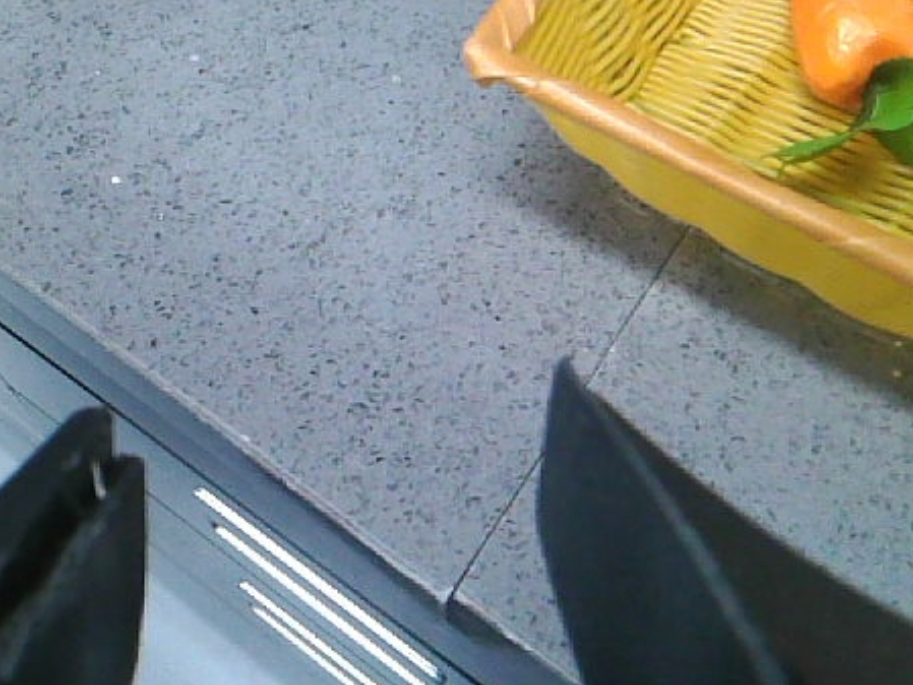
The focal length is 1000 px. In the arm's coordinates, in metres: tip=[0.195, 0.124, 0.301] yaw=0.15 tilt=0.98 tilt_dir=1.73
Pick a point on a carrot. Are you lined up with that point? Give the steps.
Carrot: at (857, 21)
Spot straight below the gripper: below the image
Offset right in the image ~ 0.169 m
Offset up in the image ~ 0.194 m
Image right, in the arm's axes = (cos(yaw), sin(yaw)) = (cos(0.15), sin(0.15)) = (0.989, 0.149)
Image up, in the arm's axes = (-sin(yaw), cos(yaw)) = (-0.149, 0.989)
Move = offset right * image right + offset up * image up = 0.169 * (0.989, 0.149) + 0.194 * (-0.149, 0.989) = (0.138, 0.217) m
Target = tip + move = (0.195, 0.124) + (0.138, 0.217) = (0.333, 0.341) m
Distance to move = sqrt(0.138**2 + 0.217**2) = 0.257 m
Lined up (within 0.02 m)? 0.257 >= 0.02, so no
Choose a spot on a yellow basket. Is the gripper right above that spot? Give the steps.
Yellow basket: at (643, 29)
Spot straight below the gripper: below the image
Offset right in the image ~ 0.108 m
Offset up in the image ~ 0.211 m
Image right, in the arm's axes = (cos(yaw), sin(yaw)) = (cos(0.15), sin(0.15)) = (0.989, 0.149)
Image up, in the arm's axes = (-sin(yaw), cos(yaw)) = (-0.149, 0.989)
Move = offset right * image right + offset up * image up = 0.108 * (0.989, 0.149) + 0.211 * (-0.149, 0.989) = (0.075, 0.225) m
Target = tip + move = (0.195, 0.124) + (0.075, 0.225) = (0.270, 0.349) m
Distance to move = sqrt(0.075**2 + 0.225**2) = 0.237 m
Lined up (within 0.02 m)? 0.237 >= 0.02, so no
